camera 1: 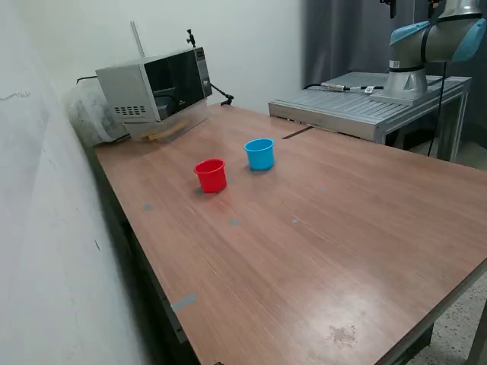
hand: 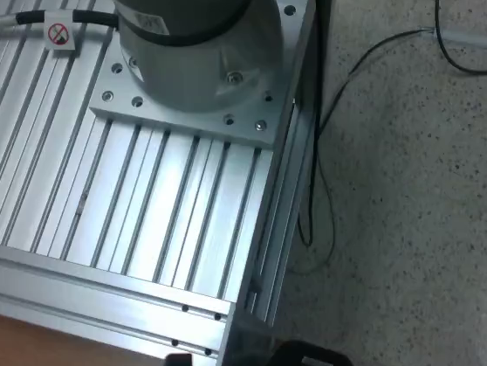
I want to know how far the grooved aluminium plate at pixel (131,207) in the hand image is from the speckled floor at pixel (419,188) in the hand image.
88 cm

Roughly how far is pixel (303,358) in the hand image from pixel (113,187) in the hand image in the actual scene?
42 cm

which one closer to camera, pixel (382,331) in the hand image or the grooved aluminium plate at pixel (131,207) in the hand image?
the grooved aluminium plate at pixel (131,207) in the hand image

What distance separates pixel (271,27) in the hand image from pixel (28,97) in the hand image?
25 cm

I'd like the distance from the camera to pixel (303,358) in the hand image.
77 cm

